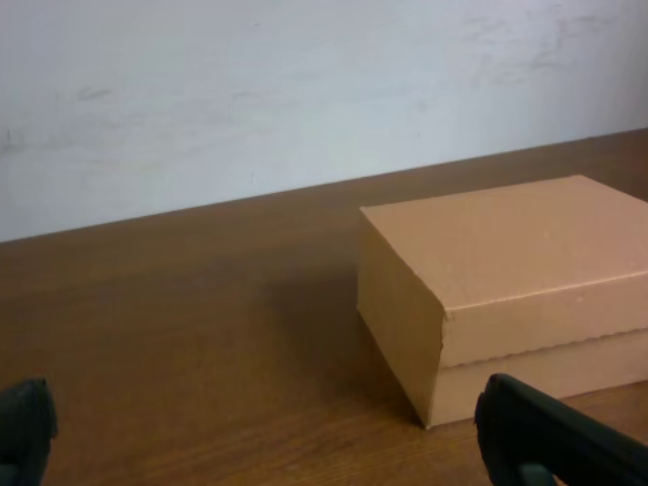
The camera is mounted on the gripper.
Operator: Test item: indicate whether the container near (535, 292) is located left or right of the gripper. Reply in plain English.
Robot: My answer: right.
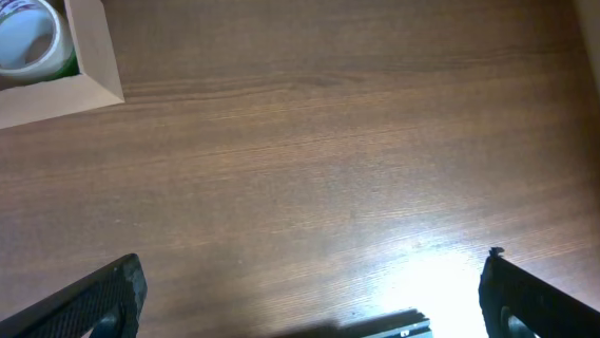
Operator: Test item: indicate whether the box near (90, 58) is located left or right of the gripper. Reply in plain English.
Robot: My answer: left.
